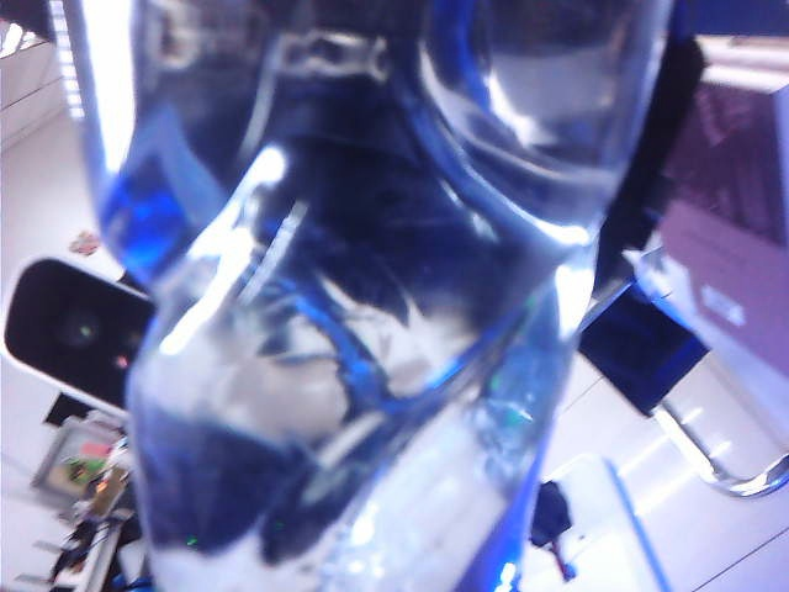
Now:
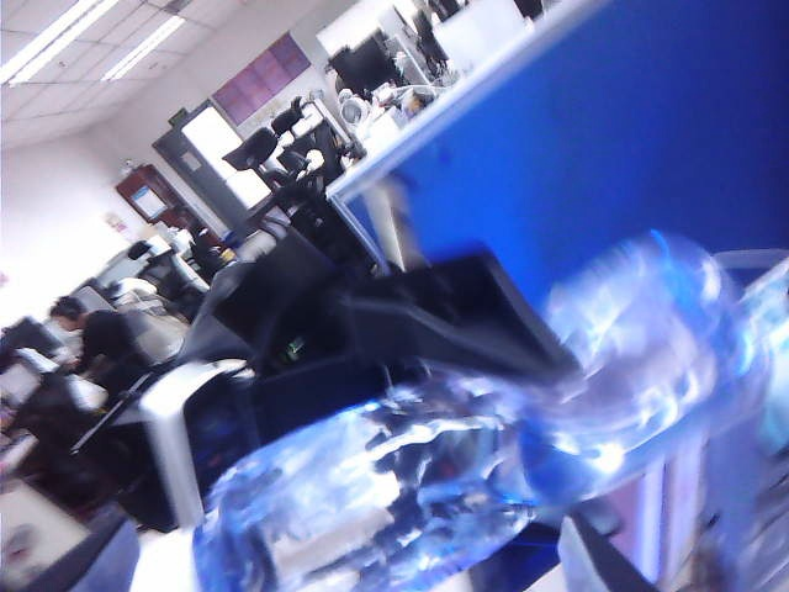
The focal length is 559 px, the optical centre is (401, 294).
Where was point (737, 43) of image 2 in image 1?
out of view
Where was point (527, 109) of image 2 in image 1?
out of view
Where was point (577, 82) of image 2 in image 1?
out of view
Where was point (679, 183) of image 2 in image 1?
out of view
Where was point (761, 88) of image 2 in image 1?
out of view
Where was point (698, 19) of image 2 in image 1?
out of view
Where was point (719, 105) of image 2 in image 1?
out of view
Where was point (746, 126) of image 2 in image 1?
out of view
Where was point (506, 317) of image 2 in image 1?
moved
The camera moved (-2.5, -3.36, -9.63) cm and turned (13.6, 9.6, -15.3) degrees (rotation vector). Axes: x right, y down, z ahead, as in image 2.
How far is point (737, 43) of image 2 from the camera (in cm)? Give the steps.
Same point in image 1: out of view, so can't triangulate
Depth by eye ≈ 65.5 cm
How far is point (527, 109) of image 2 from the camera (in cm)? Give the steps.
Same point in image 1: out of view, so can't triangulate
Depth by eye ≈ 63.4 cm
